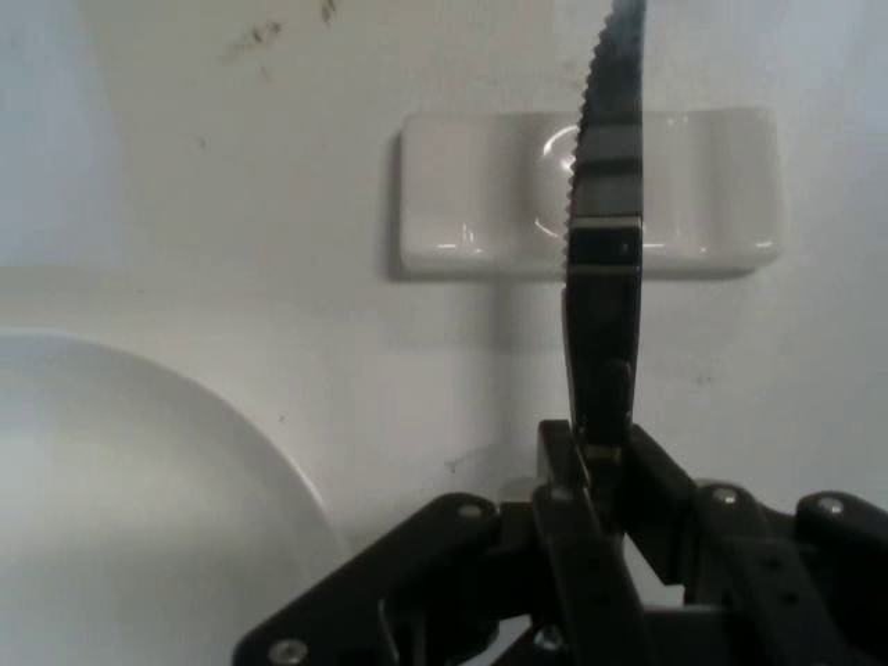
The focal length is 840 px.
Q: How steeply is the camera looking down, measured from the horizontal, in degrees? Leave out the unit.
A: 88
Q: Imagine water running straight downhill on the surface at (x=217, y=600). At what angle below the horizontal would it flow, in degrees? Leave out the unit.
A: 6
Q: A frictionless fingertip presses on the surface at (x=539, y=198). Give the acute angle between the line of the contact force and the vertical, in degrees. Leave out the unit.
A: 3
